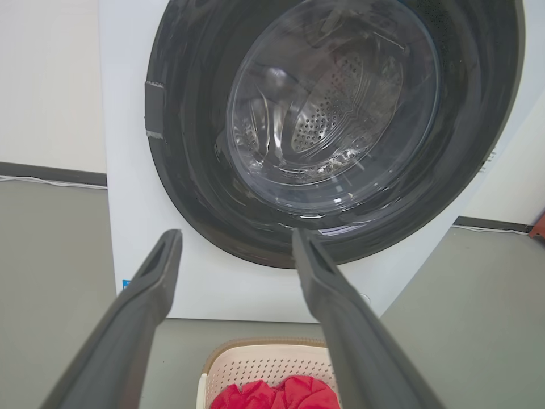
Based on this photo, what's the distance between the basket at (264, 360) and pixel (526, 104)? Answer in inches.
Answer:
Looks like 22.2 inches.
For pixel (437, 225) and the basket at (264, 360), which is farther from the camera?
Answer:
That's pixel (437, 225).
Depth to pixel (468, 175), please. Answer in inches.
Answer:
Estimated at 18.7 inches.
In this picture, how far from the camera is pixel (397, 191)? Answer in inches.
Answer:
The depth is 19.9 inches.
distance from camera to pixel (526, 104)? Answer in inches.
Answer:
It's about 17.3 inches away.
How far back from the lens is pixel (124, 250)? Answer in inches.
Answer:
It's roughly 17.4 inches from the lens.
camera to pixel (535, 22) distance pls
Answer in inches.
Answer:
I'd estimate 14.7 inches.
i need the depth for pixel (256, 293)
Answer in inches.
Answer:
Depth: 22.4 inches.
